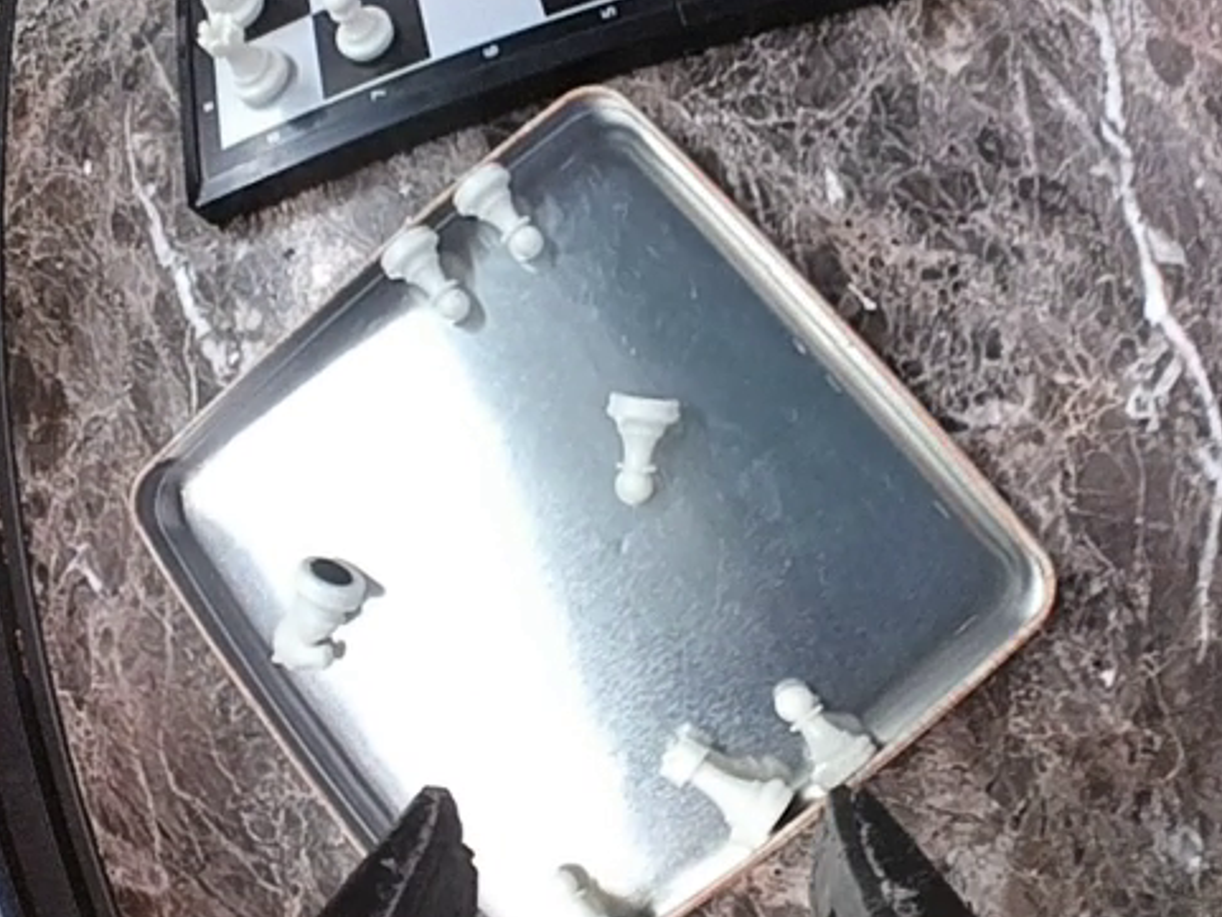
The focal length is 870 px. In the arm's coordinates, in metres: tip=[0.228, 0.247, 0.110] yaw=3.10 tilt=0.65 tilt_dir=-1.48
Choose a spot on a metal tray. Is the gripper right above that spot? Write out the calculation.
Metal tray: pixel (819, 539)
Going straight down, the gripper lands at: (687, 699)
Error right in the image ≈ 0.030 m
Error up in the image ≈ 0.037 m
Image right, in the arm's axes = (cos(yaw), sin(yaw)) = (cos(3.10), sin(3.10)) = (-0.999, 0.042)
Image up, in the arm's axes = (-sin(yaw), cos(yaw)) = (-0.042, -0.999)
Move = error right × image right + error up × image up = 0.030 × (-0.999, 0.042) + 0.037 × (-0.042, -0.999) = (-0.032, -0.036) m
Goal = tip + move = (0.228, 0.247) + (-0.032, -0.036) = (0.196, 0.211) m
Length of the move = √((-0.032)² + (-0.036)²) = 0.048 m
Lined up (within 0.02 m)? 0.048 ≥ 0.02, so no
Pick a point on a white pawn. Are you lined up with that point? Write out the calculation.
White pawn: pixel (486, 189)
Going straight down, the gripper lands at: (687, 699)
Error right in the image ≈ -0.046 m
Error up in the image ≈ 0.119 m
Image right, in the arm's axes = (cos(yaw), sin(yaw)) = (cos(3.10), sin(3.10)) = (-0.999, 0.042)
Image up, in the arm's axes = (-sin(yaw), cos(yaw)) = (-0.042, -0.999)
Move = error right × image right + error up × image up = -0.046 × (-0.999, 0.042) + 0.119 × (-0.042, -0.999) = (0.041, -0.121) m
Goal = tip + move = (0.228, 0.247) + (0.041, -0.121) = (0.269, 0.126) m
Length of the move = √(0.041² + (-0.121)²) = 0.128 m
Lined up (within 0.02 m)? 0.128 ≥ 0.02, so no
